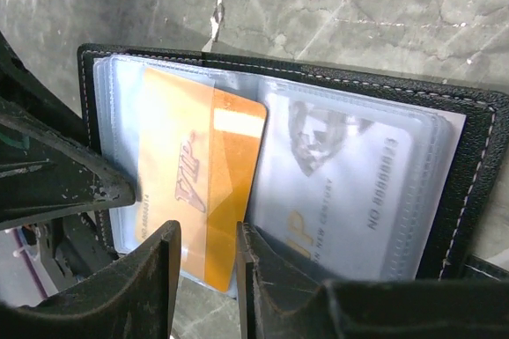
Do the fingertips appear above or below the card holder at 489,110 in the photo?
below
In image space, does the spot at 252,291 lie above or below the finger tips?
below
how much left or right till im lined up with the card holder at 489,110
right by 6.6 centimeters
